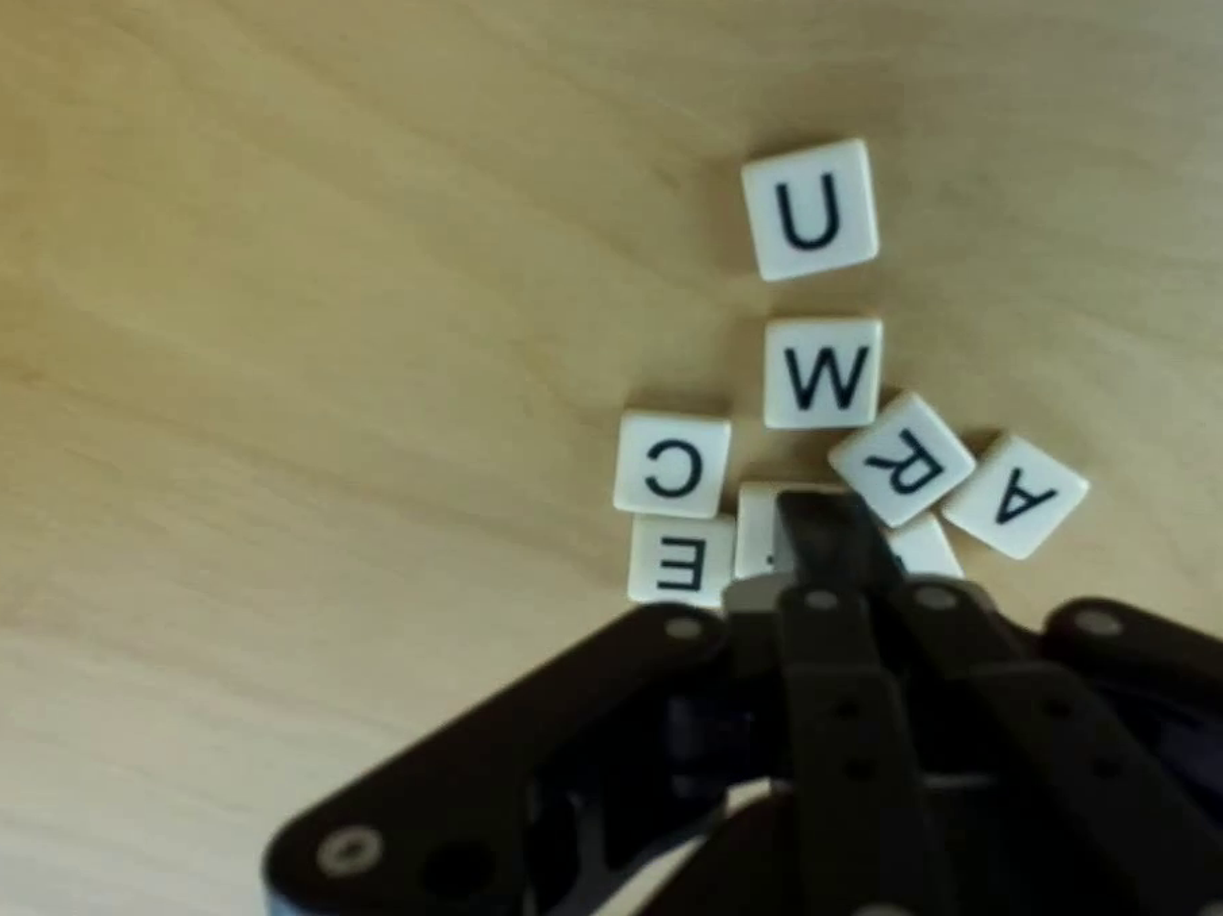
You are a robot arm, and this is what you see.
**What does the tile @ 807,188 measure across? Tell me briefly.**
The tile @ 807,188 is approximately 1.9 cm in width.

